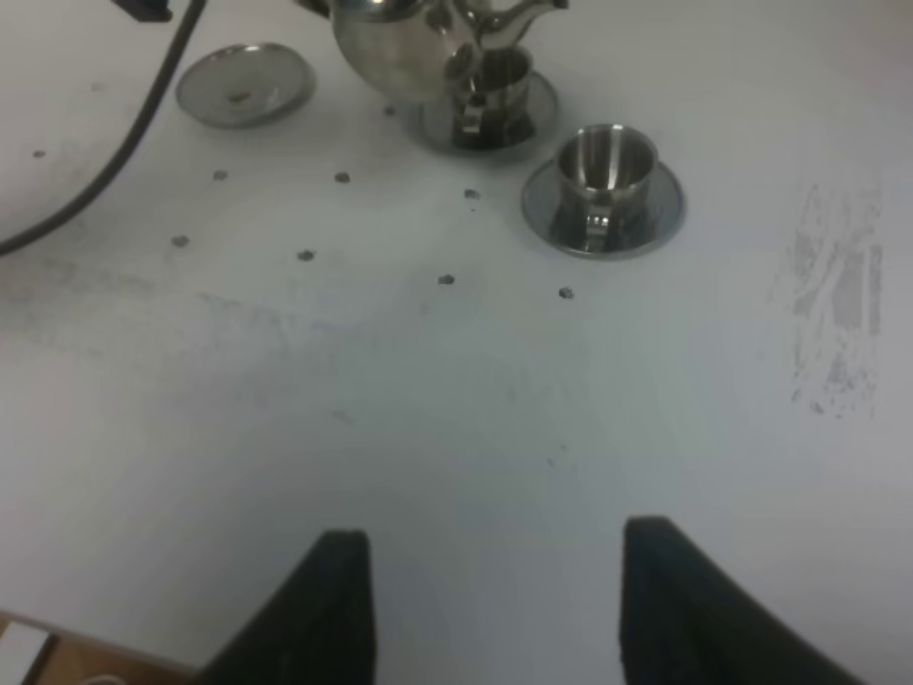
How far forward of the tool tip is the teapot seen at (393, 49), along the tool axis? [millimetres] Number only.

375

